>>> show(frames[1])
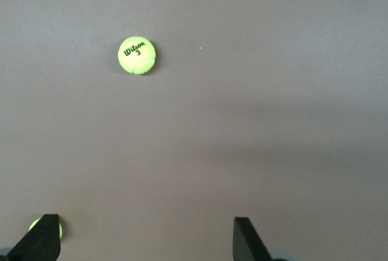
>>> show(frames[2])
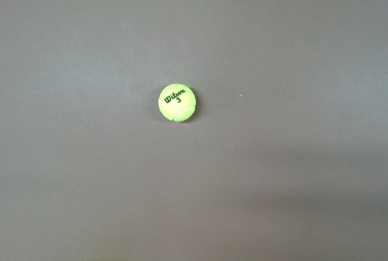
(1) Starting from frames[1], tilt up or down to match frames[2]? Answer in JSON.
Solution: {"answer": "up"}
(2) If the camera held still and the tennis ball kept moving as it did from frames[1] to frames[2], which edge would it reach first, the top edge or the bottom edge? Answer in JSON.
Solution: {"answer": "the bottom edge"}
